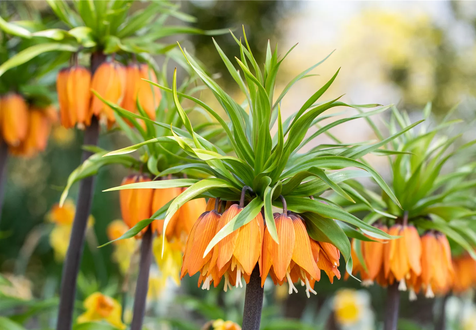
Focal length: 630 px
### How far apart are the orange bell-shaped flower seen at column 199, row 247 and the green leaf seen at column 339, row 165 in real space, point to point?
About 11.2 centimeters.

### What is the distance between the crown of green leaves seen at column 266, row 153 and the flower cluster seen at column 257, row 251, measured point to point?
7.2 centimeters or so.

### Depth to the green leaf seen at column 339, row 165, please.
The depth is 43.4 centimeters.

